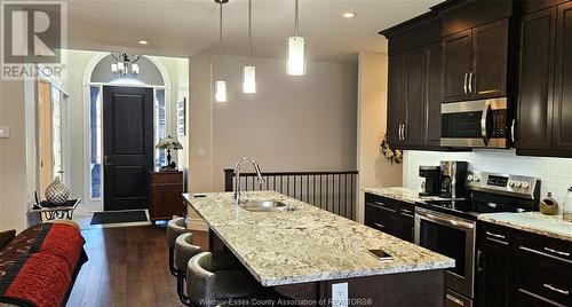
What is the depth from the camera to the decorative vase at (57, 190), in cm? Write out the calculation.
Opposite edges: (47, 202), (65, 184)
Real size parallel to the image plane ≈ 26.8 cm
Size in pixels = sqrt((65 - 47)^2 + (202 - 184)^2) = 25 px
Focal length ≈ 410 px
Depth = focal length * real size / size in pixels = 410 * 26.8 / 25 = 439.5 cm
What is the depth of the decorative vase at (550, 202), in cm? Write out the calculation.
Opposite edges: (549, 192), (549, 215)
Real size parallel to the image plane ≈ 16.8 cm
Size in pixels = 215 - 192 = 23 px
Depth = focal length * real size / size in pixels = 410 * 16.8 / 23 = 299.5 cm
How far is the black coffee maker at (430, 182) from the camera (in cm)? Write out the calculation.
Opposite edges: (429, 165), (429, 195)
Real size parallel to the image plane ≈ 29.7 cm
Size in pixels = 195 - 165 = 30 px
Depth = focal length * real size / size in pixels = 410 * 29.7 / 30 = 405.9 cm
